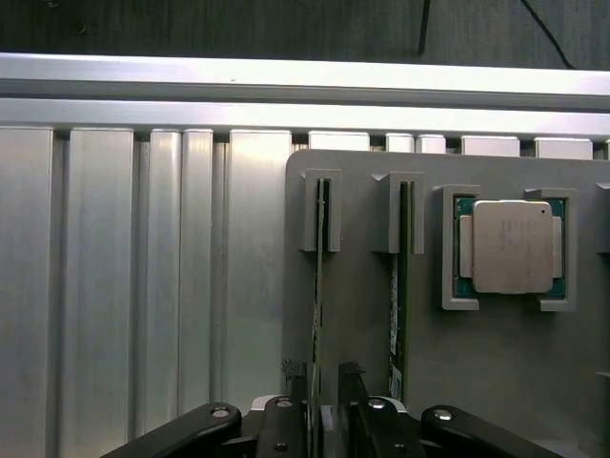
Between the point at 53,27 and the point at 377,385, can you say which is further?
the point at 53,27

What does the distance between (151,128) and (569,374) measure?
0.244 metres

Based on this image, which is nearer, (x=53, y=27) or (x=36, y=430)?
(x=36, y=430)

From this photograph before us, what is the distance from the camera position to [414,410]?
7.07 inches

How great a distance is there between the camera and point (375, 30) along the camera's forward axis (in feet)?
3.478

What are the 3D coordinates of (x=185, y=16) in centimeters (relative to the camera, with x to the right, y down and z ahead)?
(-32.9, -59.9, 102.8)

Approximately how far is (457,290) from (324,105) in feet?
0.372

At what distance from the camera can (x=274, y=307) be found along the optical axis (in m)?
0.185

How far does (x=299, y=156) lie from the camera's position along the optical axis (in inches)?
7.32

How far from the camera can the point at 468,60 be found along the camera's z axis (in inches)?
42.29

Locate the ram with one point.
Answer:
[319, 285]

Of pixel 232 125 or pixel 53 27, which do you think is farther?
pixel 53 27

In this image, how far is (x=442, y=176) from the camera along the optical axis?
18.6cm

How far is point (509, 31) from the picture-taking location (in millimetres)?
1087

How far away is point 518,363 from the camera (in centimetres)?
18.3

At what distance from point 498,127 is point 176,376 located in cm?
20.9

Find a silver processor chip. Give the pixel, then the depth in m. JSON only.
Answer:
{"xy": [511, 245], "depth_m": 0.171}

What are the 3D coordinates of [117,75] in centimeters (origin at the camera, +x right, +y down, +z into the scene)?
(-9.4, -8.0, 18.8)

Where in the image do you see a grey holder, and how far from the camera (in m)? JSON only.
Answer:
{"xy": [363, 315], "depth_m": 0.180}

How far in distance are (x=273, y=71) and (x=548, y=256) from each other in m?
0.161
